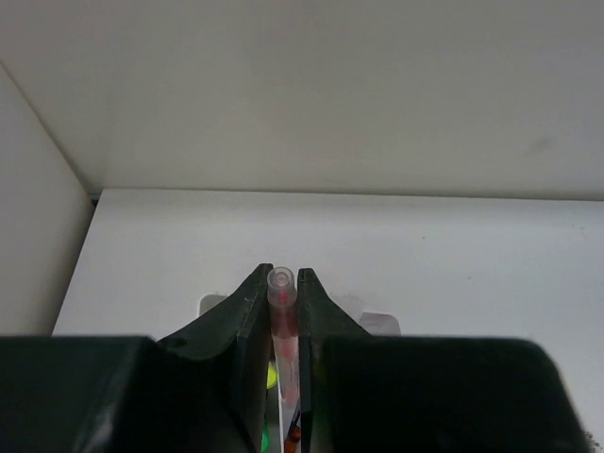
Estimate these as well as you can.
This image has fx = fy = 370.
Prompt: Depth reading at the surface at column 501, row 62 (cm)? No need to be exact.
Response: 29 centimetres

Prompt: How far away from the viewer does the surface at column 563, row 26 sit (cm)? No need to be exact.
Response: 27 centimetres

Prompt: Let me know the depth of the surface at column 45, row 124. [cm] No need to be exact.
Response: 35 centimetres

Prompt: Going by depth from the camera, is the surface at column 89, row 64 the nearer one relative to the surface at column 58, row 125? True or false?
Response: True

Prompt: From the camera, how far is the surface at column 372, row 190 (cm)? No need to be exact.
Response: 44 centimetres

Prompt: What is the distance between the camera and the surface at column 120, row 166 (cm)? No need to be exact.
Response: 40 centimetres

